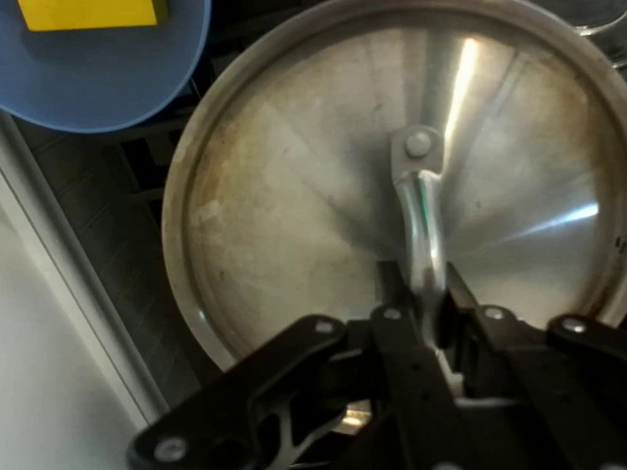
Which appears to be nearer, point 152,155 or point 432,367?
point 432,367

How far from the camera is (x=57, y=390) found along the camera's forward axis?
447mm

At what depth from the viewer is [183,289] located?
18.8 cm

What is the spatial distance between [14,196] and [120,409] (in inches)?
9.92

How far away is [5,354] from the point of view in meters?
0.399

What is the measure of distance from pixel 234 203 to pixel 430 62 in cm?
8.6

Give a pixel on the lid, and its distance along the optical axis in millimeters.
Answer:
(301, 196), 176 millimeters

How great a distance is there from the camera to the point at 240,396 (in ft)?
0.315

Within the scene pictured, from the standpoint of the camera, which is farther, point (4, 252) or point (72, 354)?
point (72, 354)

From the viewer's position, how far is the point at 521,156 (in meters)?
0.165

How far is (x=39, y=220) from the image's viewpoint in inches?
17.28

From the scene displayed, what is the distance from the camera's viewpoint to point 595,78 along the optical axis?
0.155 metres

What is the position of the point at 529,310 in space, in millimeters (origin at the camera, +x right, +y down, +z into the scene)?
(82, 29, 179)

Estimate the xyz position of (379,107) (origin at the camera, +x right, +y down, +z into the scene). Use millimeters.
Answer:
(23, -44, 164)

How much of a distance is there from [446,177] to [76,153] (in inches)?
18.43

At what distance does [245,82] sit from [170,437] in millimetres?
122

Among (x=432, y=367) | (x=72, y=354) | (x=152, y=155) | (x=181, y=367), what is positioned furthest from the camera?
(x=181, y=367)

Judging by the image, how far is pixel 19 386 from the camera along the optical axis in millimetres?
408
